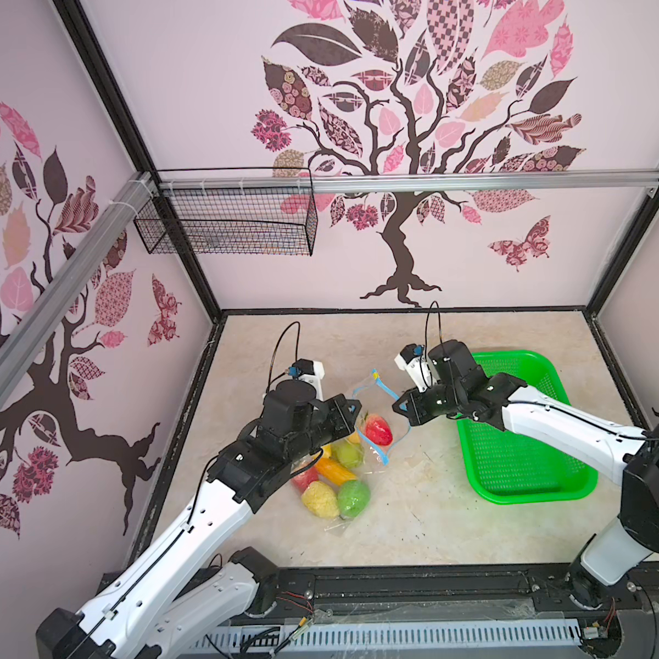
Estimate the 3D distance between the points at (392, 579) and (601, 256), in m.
1.02
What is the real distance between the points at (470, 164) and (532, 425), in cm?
65.6
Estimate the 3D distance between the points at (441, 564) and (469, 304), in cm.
76.4
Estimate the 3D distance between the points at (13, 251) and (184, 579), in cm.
54.1
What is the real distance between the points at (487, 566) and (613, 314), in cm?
84.8
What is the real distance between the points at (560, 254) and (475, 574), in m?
0.88
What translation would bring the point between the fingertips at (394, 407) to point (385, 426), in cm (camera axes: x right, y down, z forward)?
-1.7, 4.1, 0.8
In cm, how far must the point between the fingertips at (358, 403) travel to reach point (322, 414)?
11.6
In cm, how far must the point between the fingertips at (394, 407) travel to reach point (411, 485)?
20.6
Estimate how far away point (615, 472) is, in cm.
47.7
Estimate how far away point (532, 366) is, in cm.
100.0
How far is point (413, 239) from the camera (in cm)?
109.9
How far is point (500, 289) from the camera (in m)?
1.24
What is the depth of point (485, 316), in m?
1.22
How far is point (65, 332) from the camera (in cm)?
70.1
